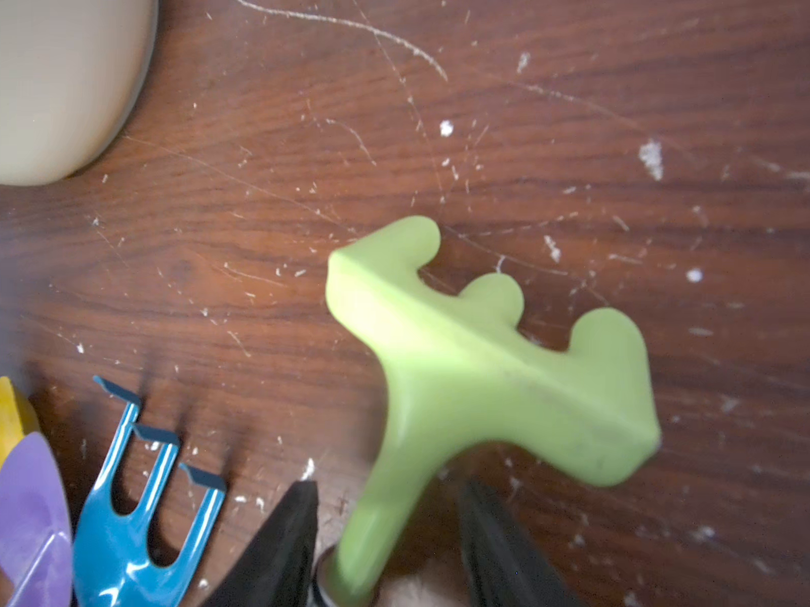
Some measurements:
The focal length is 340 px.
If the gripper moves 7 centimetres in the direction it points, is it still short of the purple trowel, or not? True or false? false
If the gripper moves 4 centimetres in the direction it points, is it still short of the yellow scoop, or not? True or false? true
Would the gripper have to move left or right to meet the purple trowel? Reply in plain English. Left, judging by the image.
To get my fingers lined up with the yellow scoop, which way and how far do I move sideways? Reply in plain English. About 20.6 centimetres to the left, I think.
